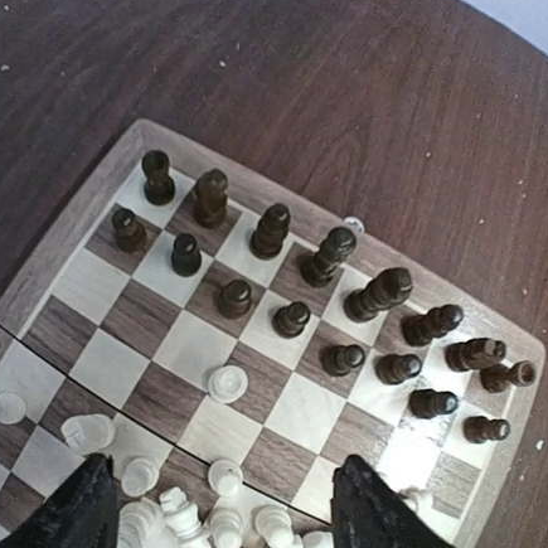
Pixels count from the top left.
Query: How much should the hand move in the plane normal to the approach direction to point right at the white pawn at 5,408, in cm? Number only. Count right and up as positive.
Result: -10.5, -5.3
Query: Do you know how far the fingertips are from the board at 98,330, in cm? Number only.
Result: 12.2
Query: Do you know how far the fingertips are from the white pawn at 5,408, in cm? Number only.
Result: 13.6
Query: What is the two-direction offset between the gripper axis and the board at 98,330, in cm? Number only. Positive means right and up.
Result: -6.1, -2.7
